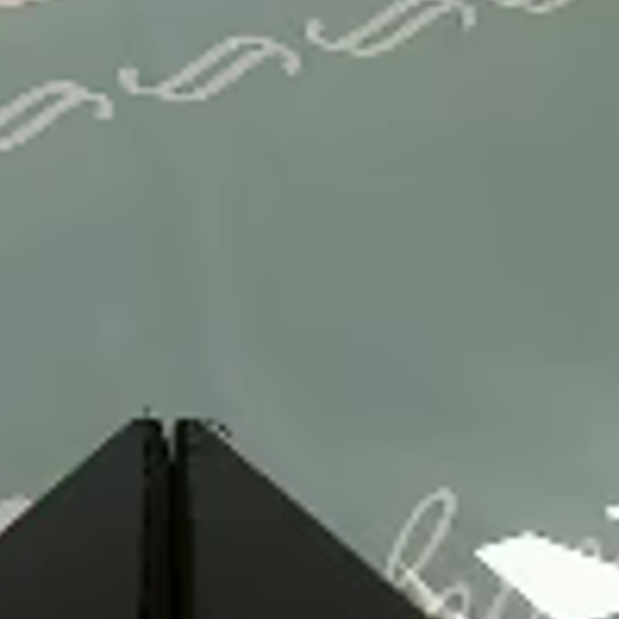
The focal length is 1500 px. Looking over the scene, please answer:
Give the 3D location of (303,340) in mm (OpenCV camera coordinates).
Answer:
(-1, 6, 282)

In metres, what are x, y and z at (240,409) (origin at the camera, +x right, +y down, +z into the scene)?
(-0.013, 0.019, 0.281)

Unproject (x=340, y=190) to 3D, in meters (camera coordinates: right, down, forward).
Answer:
(0.006, -0.022, 0.278)

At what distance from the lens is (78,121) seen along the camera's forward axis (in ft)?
0.841

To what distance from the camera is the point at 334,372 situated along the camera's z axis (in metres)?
0.286

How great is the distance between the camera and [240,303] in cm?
27.6

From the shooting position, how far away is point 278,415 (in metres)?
0.284

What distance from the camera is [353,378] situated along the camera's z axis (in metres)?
0.288

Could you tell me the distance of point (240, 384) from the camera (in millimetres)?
279

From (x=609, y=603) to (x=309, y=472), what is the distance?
0.252ft

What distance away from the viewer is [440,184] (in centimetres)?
28.5

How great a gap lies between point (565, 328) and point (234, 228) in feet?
0.241

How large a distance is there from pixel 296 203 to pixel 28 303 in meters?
0.052

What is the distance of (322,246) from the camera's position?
0.916ft

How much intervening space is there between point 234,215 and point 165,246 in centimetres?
1.4

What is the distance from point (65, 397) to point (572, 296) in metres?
0.103

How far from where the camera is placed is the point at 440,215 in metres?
0.287

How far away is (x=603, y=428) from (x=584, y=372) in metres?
0.013
